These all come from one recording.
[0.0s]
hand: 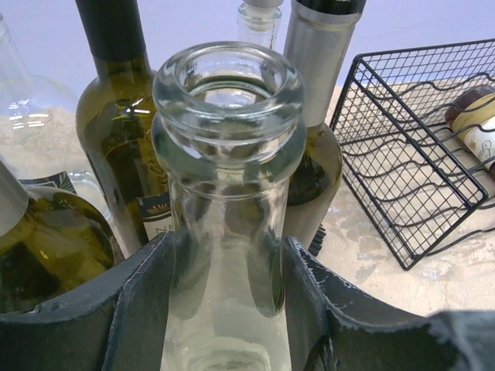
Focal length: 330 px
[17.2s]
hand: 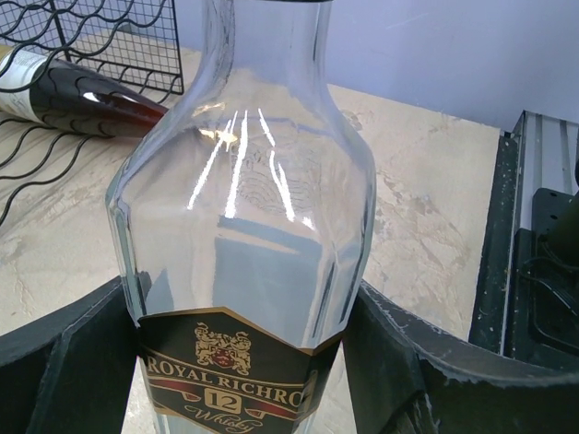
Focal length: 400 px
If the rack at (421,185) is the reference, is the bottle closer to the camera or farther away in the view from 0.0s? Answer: Closer.
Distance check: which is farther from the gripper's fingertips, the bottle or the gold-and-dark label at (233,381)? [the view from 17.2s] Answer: The bottle.
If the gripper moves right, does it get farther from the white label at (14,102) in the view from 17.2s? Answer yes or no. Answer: Yes.
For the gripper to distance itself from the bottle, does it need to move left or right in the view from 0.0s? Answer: Right.
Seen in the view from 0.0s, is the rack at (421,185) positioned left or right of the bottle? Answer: Right.
